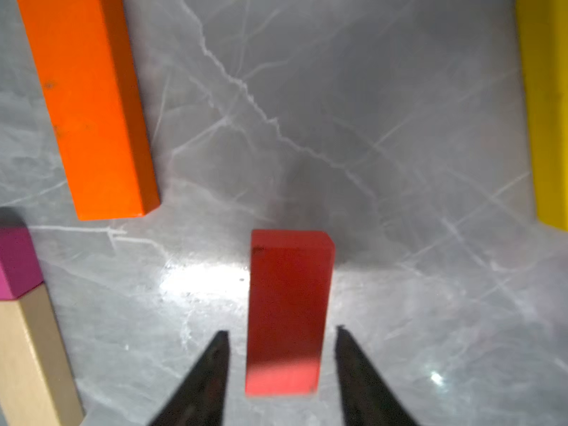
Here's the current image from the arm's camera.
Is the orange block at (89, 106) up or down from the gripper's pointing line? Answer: up
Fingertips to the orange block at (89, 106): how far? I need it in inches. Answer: 4.4 in
